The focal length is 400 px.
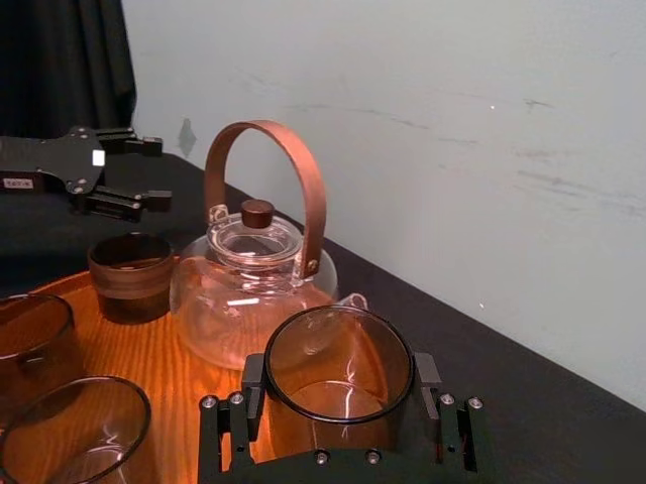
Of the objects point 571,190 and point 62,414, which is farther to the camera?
point 571,190

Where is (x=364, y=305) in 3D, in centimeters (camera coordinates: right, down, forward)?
(2.8, 4.0, 27.9)

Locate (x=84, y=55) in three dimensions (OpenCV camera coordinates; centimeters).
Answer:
(-51.9, -41.5, 84.8)

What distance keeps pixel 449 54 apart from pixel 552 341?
297 millimetres

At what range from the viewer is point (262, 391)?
0.536ft

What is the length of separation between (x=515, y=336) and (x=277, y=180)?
402mm

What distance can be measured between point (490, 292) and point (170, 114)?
2.421 ft

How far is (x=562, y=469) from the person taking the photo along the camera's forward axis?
0.273 metres

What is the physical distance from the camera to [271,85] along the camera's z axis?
1.929 feet

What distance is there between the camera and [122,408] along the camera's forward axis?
23.1 cm

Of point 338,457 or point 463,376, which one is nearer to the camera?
point 338,457

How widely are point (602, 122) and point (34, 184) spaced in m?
0.457

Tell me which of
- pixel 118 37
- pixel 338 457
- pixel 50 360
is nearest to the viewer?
pixel 338 457

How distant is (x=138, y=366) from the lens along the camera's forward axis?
0.313 meters

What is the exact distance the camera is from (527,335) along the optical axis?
15.63 inches

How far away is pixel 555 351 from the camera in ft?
1.248

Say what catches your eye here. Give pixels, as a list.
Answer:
- small round glass [338,374]

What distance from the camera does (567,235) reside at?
350mm
